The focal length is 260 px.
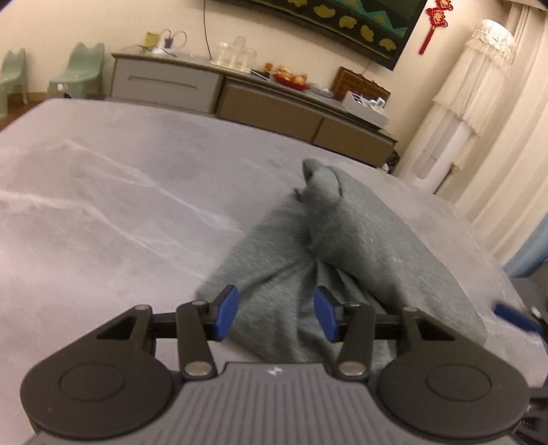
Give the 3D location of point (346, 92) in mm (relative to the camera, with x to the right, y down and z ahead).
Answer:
(480, -870, 1535)

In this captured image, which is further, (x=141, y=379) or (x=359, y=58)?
(x=359, y=58)

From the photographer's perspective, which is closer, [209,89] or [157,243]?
[157,243]

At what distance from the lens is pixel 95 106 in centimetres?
38.5

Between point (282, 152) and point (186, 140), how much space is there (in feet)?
0.58

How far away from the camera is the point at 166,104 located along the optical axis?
3.880 feet

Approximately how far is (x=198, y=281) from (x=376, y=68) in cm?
186.9

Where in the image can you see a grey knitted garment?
(330, 247)

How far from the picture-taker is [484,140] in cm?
135.8

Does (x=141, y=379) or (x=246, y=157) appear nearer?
(x=141, y=379)

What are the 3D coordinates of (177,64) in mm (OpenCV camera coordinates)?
(-475, -794, 1056)

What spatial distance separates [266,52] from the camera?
1.36m

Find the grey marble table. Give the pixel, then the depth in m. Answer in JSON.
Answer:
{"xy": [101, 212], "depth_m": 0.218}

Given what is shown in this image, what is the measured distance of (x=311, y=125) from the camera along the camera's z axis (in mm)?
1352

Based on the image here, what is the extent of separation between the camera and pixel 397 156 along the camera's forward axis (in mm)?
1809

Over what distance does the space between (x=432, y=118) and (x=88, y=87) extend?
222.8 centimetres

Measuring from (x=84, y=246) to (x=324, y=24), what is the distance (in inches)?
65.50

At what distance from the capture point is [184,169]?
32.0 centimetres

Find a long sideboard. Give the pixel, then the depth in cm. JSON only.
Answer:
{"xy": [240, 98], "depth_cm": 120.8}

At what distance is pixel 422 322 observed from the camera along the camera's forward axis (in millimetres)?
81
